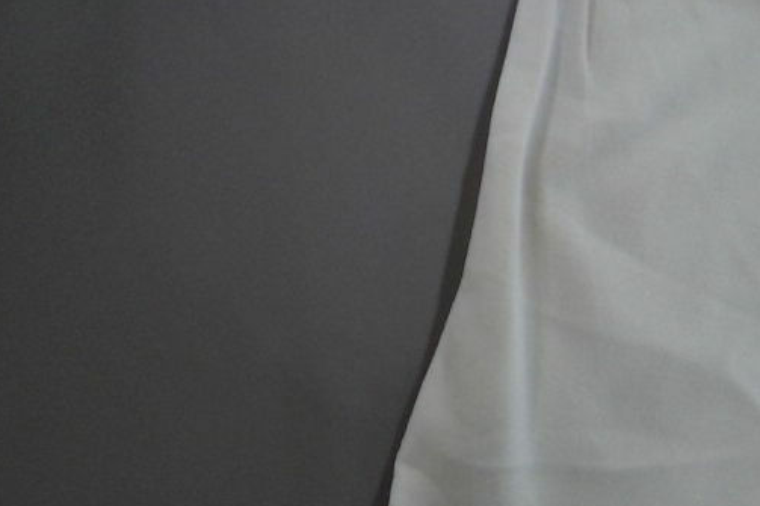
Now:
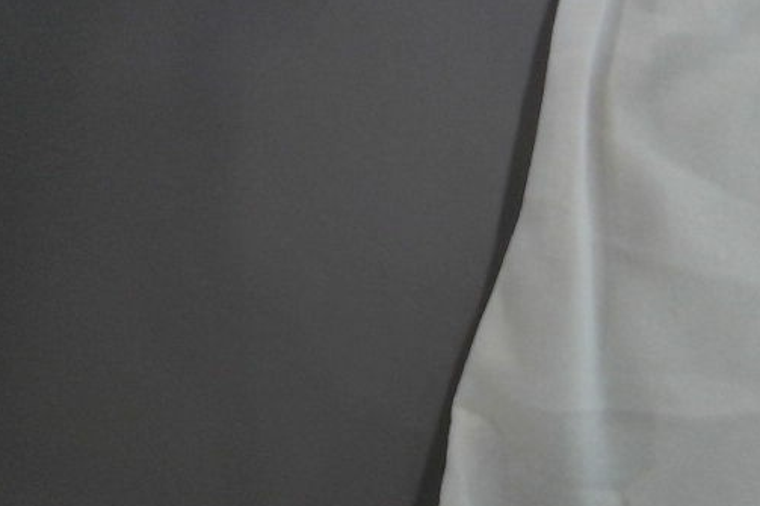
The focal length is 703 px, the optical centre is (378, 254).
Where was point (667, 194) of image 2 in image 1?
[591, 266]
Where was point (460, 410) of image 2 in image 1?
[401, 466]
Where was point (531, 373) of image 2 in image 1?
[467, 432]
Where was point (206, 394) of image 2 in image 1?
[158, 454]
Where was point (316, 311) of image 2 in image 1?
[267, 373]
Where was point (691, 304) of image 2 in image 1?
[612, 367]
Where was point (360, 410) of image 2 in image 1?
[307, 467]
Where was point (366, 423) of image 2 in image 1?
[313, 480]
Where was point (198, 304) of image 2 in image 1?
[151, 366]
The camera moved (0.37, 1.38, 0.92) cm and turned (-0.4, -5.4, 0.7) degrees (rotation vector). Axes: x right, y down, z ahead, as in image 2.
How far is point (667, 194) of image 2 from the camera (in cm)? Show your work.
In image 1: (591, 266)
Lens distortion: small
Without the rotation = (591, 266) rotated by (0.4, 5.4, -0.7) degrees = (666, 258)
Parallax in y = 258 - 194 = 64 px
Pixels from centre = 258 - 254 = 4 px
Depth = (focal length × move down - pixels from centre × move ahead) / parallax = (703 × 1.38 - 4 × 0.92) / 64 = (970.14 - 3.68) / 64 = 966.46 / 64 = 15.1 cm
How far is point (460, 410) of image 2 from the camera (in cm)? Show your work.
In image 1: (401, 466)
Lens distortion: small
Without the rotation = (401, 466) rotated by (0.4, 5.4, -0.7) degrees = (470, 462)
Parallax in y = 462 - 410 = 52 px
Pixels from centre = 462 - 254 = 208 px
Depth = (focal length × move down - pixels from centre × move ahead) / parallax = (703 × 1.38 - 208 × 0.92) / 52 = (970.14 - 191.36) / 52 = 778.78 / 52 = 15.0 cm
